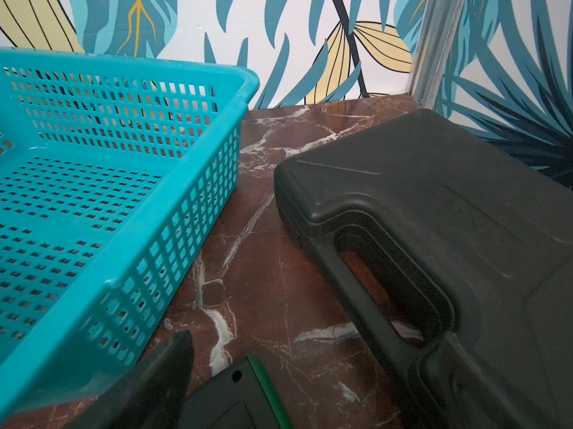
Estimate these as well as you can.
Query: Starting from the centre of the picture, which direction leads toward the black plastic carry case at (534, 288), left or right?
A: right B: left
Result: A
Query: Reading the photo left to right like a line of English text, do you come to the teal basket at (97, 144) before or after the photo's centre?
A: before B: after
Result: A
